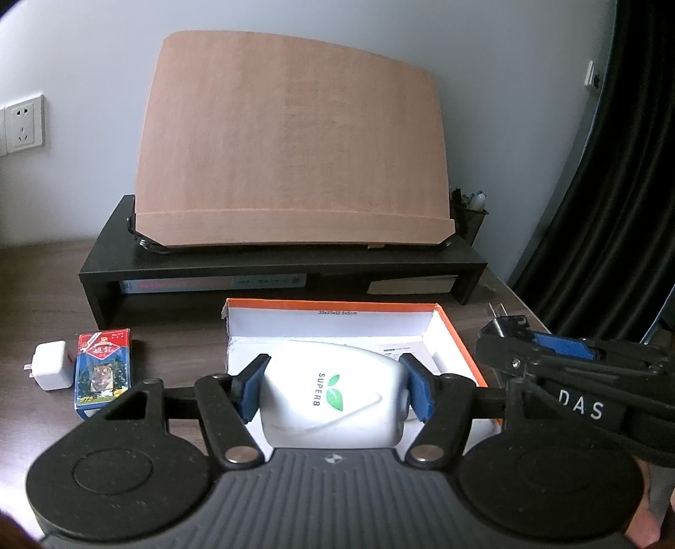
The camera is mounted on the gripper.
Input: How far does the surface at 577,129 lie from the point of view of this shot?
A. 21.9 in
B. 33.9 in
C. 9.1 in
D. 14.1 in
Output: A
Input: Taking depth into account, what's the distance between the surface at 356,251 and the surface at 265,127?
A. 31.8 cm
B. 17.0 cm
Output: B
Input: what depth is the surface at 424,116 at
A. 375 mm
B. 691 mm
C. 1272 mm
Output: A
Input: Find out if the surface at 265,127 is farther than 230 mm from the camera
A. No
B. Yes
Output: B
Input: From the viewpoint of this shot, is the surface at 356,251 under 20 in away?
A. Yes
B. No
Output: A
